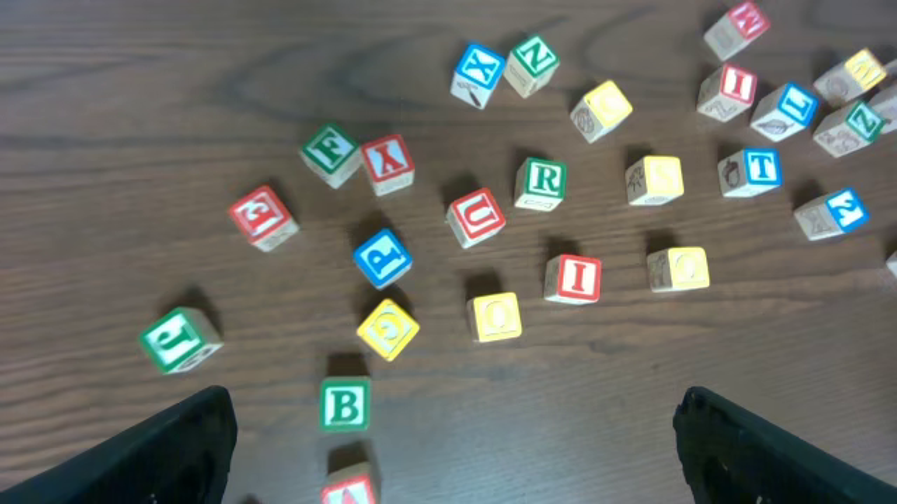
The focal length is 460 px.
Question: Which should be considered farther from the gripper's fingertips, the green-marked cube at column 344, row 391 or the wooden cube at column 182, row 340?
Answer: wooden cube

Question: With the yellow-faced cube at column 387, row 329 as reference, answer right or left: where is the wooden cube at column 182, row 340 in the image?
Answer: left

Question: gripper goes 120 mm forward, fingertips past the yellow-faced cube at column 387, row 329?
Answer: No

